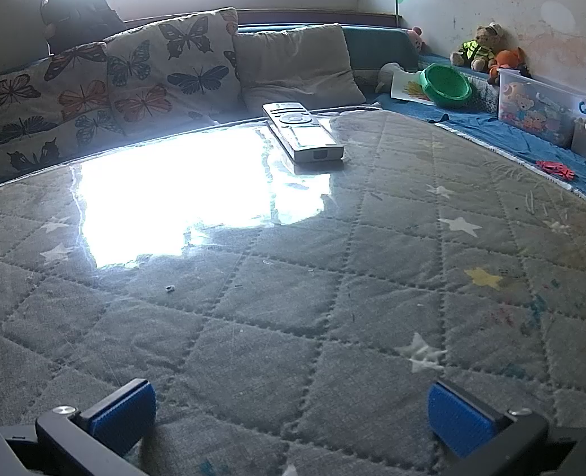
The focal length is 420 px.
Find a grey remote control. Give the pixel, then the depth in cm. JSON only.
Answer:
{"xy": [300, 130], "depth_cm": 39.1}

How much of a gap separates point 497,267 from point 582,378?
93mm

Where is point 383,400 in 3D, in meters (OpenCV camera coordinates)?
(0.037, 0.065, 0.157)

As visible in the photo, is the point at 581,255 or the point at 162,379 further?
the point at 581,255

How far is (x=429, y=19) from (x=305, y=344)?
8.444 ft

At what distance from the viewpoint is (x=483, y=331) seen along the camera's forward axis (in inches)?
7.43

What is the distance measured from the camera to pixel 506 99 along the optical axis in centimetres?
167.0

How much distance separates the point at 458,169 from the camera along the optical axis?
0.372m

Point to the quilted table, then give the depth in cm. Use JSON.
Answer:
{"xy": [292, 261], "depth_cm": 24.0}

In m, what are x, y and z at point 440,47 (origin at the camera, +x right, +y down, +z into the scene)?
(0.866, -1.155, 2.214)

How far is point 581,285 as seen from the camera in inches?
8.74

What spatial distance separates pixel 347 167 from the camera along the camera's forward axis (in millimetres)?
361

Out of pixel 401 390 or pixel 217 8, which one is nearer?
pixel 401 390

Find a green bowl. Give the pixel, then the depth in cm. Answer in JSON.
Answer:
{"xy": [447, 84], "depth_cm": 188.7}

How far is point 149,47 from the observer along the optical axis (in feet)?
4.915

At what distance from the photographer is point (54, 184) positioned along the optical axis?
34.7 centimetres

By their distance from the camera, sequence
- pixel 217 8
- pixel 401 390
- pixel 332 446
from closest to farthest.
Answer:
1. pixel 332 446
2. pixel 401 390
3. pixel 217 8

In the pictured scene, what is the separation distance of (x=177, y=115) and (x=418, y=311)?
160.0 cm

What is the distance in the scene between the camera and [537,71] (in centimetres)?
172.7

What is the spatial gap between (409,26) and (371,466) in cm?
272.8
